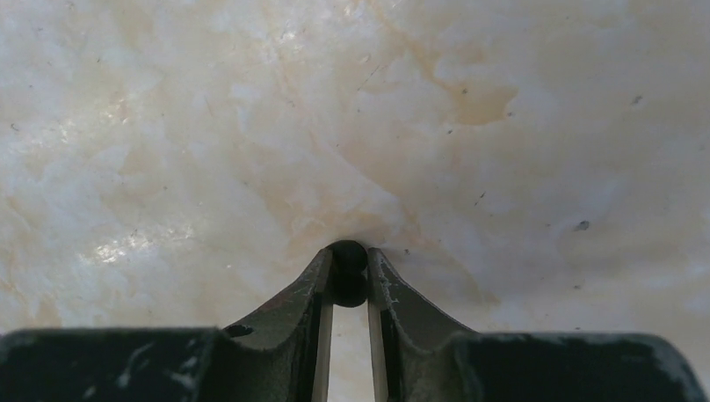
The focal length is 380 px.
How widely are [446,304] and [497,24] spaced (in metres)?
0.105

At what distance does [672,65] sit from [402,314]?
110mm

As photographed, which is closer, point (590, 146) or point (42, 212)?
point (590, 146)

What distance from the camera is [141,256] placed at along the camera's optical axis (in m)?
0.176

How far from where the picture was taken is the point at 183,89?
0.142m

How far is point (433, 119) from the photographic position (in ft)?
0.424

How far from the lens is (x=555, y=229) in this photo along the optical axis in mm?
135

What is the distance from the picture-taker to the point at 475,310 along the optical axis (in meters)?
0.154

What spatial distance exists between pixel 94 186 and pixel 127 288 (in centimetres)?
5.3

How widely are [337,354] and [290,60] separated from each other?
128 millimetres

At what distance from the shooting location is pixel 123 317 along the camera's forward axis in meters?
0.194

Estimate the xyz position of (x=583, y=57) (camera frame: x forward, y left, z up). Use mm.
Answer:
(114, -70, 44)

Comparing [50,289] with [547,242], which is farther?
[50,289]

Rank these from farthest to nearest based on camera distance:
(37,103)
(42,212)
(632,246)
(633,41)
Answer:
(42,212) → (37,103) → (632,246) → (633,41)

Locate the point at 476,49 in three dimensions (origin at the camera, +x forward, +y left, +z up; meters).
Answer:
(0.119, -0.038, 0.048)

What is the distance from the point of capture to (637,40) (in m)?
0.110

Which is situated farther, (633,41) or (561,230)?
(561,230)

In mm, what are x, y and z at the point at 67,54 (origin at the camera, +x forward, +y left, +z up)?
(146, 110, 56)

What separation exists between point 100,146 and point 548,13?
17.3 centimetres

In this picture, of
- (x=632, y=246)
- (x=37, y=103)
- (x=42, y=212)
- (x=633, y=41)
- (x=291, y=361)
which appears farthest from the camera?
(x=42, y=212)

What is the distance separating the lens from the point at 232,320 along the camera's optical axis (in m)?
0.181

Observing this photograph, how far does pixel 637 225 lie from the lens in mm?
129

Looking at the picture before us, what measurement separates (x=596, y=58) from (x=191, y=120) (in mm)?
140
